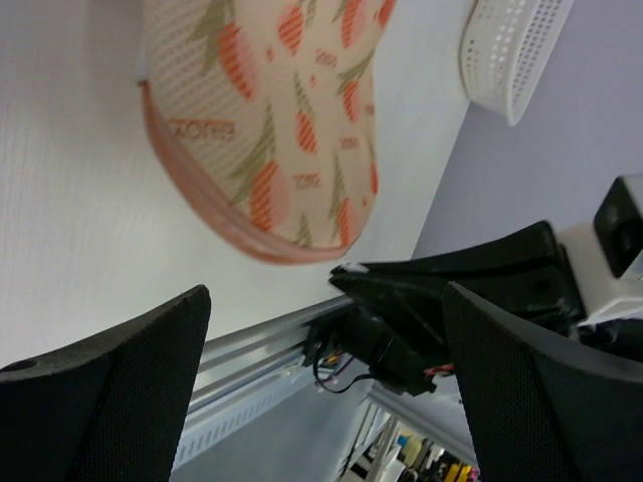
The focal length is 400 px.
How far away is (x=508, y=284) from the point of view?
21.2 centimetres

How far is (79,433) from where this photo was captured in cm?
7.2

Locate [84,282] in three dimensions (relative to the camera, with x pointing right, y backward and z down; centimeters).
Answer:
(-14.0, -22.6, 2.3)

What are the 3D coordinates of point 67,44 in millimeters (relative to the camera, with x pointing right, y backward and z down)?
(-116, -175, -89)

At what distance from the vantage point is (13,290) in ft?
0.644

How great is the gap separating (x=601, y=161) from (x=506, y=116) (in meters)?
0.206

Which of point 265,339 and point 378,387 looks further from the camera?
point 378,387

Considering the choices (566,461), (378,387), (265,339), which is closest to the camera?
(566,461)

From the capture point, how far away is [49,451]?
66 mm

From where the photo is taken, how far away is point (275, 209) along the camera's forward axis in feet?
0.542

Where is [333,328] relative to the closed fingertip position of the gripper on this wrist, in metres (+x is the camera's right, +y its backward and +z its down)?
(0.010, -0.397, 0.101)

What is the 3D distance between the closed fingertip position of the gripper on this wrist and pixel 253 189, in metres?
0.048

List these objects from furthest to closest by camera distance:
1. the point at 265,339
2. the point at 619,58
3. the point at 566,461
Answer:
the point at 619,58 > the point at 265,339 > the point at 566,461

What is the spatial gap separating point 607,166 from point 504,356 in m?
0.735

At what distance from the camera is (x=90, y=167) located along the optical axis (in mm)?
204

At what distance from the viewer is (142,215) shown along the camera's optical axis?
0.789 feet

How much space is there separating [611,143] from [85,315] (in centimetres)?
79.0

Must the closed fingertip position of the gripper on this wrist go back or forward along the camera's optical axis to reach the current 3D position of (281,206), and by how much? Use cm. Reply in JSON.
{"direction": "forward", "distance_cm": 1.9}

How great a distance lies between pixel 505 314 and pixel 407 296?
0.120 meters

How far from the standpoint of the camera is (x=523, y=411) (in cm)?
8.6

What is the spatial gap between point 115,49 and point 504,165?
71.3 centimetres

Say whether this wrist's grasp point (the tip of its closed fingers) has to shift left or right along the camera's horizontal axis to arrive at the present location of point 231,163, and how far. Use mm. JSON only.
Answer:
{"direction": "left", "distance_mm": 34}

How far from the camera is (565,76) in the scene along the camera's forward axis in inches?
27.30

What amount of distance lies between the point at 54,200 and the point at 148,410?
147mm

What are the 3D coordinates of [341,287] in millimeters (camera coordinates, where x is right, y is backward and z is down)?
(8, -234, 27)

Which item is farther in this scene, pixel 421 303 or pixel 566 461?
pixel 421 303

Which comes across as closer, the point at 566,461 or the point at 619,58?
the point at 566,461
